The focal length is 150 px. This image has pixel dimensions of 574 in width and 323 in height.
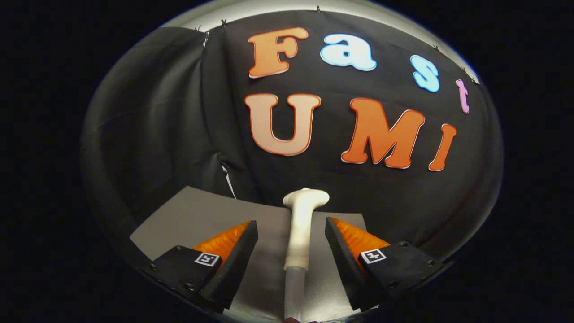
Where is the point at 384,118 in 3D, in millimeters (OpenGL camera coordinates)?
(361, 216, -456)

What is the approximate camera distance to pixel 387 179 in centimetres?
55.6

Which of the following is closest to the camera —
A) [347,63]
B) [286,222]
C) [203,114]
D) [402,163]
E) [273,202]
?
[286,222]

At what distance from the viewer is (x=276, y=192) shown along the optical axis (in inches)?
29.77

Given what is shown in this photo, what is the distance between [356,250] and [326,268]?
150 mm

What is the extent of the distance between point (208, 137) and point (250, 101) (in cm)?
33.1

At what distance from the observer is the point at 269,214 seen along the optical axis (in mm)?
326

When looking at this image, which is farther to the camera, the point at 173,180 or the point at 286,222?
the point at 173,180

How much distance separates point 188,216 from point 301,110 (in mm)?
539

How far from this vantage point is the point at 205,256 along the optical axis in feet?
0.218

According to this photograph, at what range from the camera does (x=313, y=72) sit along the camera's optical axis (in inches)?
17.50

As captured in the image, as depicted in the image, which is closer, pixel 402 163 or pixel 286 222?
pixel 286 222

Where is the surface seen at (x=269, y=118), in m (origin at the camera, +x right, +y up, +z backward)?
(-0.085, 0.226, -0.561)

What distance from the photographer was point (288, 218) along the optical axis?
12.44 inches

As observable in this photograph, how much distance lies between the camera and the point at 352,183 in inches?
24.21

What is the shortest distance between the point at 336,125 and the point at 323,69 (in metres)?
0.267

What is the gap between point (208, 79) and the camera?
20.30 inches

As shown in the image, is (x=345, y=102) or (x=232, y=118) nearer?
(x=345, y=102)

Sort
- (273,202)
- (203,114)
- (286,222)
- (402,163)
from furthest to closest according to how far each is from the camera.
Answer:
(273,202), (203,114), (402,163), (286,222)

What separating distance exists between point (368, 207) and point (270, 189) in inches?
20.50

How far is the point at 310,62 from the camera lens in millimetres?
427

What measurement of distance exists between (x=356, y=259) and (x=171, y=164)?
2.468 ft

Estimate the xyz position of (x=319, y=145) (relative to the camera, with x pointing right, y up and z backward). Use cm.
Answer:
(11.6, 10.3, -58.0)
